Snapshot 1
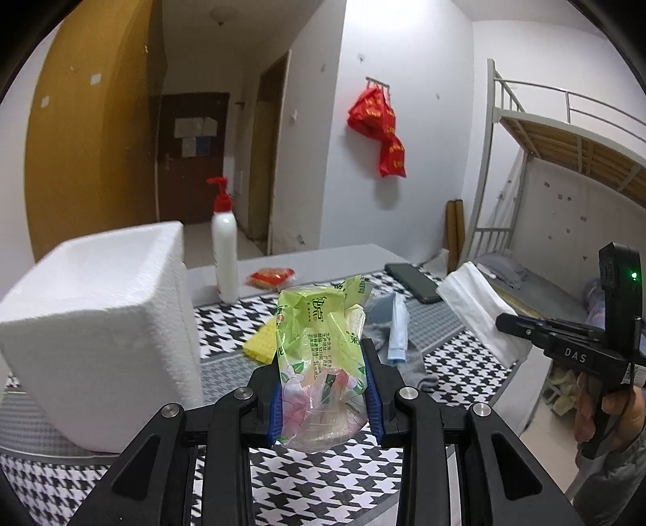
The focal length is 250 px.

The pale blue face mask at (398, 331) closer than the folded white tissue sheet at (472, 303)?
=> Nope.
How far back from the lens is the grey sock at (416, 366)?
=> 12 inches.
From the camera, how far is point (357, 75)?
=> 44 inches.
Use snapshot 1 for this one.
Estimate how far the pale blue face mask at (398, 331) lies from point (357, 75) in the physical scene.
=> 61 inches.
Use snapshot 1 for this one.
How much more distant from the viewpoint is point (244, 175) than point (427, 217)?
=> 33 inches.
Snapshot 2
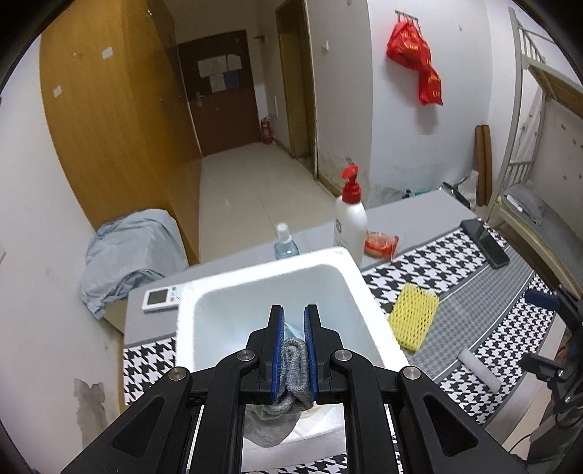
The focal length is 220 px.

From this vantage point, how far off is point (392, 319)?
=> 12 inches.
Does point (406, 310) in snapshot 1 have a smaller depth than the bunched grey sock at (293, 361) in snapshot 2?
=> Nope.
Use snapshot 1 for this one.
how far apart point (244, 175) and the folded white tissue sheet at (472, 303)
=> 125 inches.
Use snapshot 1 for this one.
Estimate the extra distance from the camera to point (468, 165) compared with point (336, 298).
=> 74 inches.
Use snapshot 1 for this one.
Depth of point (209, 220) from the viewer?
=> 137 inches.
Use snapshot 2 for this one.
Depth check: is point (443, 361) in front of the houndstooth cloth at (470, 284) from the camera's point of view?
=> Yep.
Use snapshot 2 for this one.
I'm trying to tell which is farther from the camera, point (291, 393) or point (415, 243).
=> Point (415, 243).
